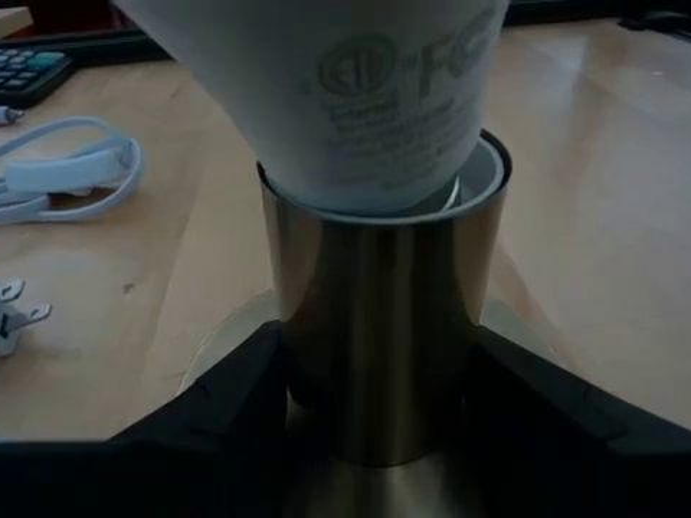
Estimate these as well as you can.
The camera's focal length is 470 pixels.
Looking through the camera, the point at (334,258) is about 6.8cm away.
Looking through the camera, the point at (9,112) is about 32.9cm away.
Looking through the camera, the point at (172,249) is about 19.7cm away.
